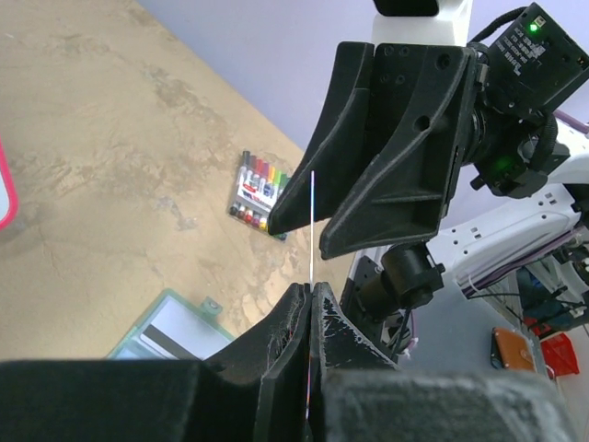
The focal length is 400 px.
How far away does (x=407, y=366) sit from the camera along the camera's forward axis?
608mm

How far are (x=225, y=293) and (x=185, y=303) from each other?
5.6cm

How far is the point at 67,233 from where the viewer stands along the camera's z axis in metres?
0.416

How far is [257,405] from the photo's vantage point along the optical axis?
1.77 inches

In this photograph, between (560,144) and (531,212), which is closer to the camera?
(560,144)

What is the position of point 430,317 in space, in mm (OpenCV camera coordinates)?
(259, 183, 728)

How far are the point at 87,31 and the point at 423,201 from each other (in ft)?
2.034

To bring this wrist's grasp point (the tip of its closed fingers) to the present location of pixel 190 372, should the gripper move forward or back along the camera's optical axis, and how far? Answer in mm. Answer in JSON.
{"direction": "back", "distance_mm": 115}

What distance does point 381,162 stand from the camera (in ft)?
0.618

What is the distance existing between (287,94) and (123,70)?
0.952ft

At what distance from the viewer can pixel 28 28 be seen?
55.4 centimetres

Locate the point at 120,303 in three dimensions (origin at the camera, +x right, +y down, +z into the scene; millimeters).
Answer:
(-171, 82, 406)

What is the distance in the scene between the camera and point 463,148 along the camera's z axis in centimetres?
21.5

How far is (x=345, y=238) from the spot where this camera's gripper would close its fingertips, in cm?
4.4

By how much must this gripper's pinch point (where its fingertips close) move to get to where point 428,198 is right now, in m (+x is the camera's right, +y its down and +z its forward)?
(0.066, -0.039, 0.061)

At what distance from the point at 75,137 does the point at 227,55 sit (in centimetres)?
38.2

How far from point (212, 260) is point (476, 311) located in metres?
0.638

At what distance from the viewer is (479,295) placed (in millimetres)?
899

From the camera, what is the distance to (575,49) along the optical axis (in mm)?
222

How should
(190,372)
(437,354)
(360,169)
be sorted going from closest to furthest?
(190,372)
(360,169)
(437,354)

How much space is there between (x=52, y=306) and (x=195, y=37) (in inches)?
23.33

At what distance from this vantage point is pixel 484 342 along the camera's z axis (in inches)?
31.32

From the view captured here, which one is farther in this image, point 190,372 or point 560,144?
point 560,144

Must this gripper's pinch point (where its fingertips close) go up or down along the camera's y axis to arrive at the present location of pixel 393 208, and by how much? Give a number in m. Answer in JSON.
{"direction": "up", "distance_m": 0.033}

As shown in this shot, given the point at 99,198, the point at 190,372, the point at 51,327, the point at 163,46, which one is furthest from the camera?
the point at 163,46

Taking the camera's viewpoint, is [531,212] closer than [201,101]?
Yes

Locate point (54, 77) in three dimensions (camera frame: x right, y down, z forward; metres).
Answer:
(-0.301, -0.181, 0.529)
